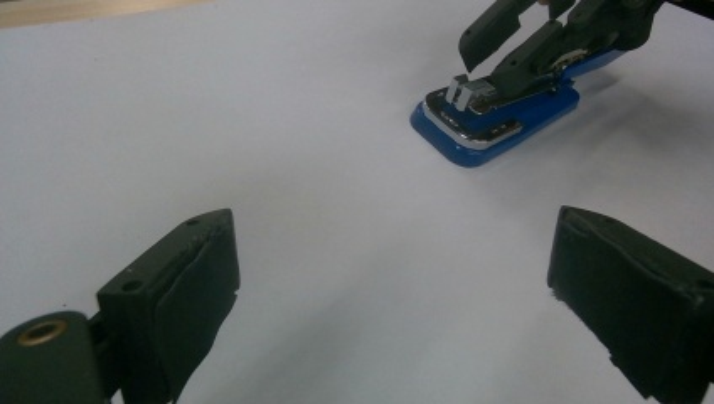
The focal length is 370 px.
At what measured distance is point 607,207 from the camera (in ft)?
0.700

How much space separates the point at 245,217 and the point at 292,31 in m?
0.191

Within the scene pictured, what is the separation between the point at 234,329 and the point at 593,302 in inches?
4.79

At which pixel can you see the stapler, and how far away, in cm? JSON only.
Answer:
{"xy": [495, 127], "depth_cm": 22.2}

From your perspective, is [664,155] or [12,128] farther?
[664,155]

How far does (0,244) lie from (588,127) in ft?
1.131

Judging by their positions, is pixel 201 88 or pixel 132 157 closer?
pixel 132 157

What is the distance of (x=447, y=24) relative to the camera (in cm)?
34.2

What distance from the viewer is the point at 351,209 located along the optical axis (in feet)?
0.618

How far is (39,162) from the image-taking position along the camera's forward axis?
7.14 inches

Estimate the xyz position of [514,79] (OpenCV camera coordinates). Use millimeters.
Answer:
(92, -72, 214)

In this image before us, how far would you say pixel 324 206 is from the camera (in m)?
0.187

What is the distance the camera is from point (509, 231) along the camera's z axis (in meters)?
0.193

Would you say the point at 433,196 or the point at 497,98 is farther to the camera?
the point at 497,98

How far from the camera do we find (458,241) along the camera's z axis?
184mm

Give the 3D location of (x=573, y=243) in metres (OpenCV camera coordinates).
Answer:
(0.047, 0.009, 0.079)

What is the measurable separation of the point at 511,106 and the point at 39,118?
27.7cm

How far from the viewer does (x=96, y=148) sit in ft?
0.630
